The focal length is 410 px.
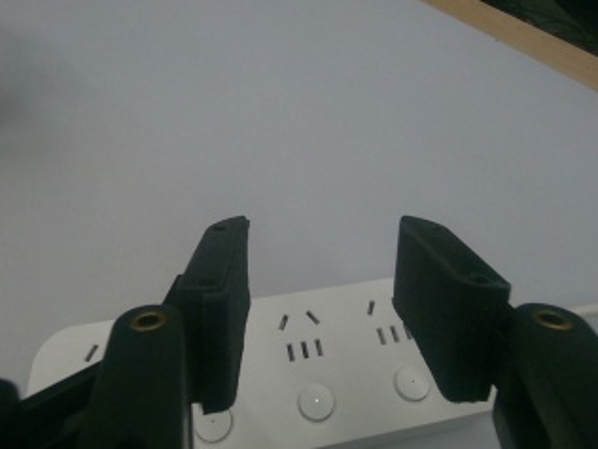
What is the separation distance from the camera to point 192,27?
1.286 feet

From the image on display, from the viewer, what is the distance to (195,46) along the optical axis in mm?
374

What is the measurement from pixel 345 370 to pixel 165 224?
5.61 inches

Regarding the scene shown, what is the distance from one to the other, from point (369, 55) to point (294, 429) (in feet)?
1.099

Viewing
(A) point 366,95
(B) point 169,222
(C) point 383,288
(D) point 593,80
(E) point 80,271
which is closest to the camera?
(C) point 383,288

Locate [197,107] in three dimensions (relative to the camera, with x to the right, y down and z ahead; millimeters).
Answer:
(-81, -93, 323)

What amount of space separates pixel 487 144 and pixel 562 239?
0.300ft

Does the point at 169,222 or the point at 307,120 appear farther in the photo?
the point at 307,120

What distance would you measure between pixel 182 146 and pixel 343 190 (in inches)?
4.72

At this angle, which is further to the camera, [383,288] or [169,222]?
[169,222]

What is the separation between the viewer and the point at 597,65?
16.43 inches

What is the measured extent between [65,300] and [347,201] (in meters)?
0.180

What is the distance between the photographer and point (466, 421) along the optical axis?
0.625ft

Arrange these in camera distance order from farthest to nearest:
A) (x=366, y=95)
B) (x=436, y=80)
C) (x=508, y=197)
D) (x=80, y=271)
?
(x=436, y=80) > (x=366, y=95) > (x=508, y=197) > (x=80, y=271)

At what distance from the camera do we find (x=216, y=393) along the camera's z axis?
76 mm

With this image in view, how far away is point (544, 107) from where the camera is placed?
365 mm

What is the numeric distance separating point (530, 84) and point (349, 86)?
0.171 meters

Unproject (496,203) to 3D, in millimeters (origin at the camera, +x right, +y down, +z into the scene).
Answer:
(136, -14, 291)

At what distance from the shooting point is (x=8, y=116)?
0.298 metres

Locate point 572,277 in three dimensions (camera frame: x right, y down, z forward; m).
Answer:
(0.167, 0.032, 0.260)

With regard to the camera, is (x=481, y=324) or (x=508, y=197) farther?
(x=508, y=197)

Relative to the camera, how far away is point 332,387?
175 millimetres

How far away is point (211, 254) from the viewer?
0.282 ft
